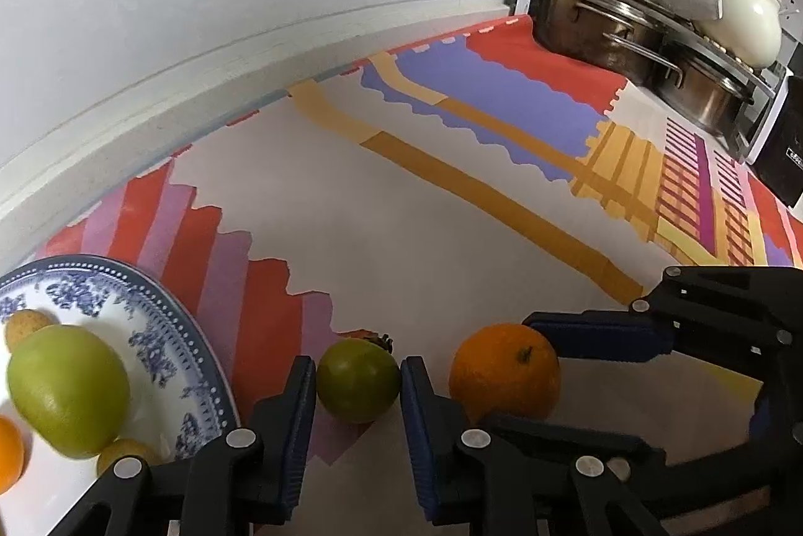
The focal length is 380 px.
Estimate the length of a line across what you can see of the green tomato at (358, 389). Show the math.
True size ≈ 2.9 cm
Opposite edges: (358, 336), (358, 424)
Size in pixels = 424 - 336 = 88 px
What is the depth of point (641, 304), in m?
0.109
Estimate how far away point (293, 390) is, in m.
0.098
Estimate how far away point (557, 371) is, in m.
0.108
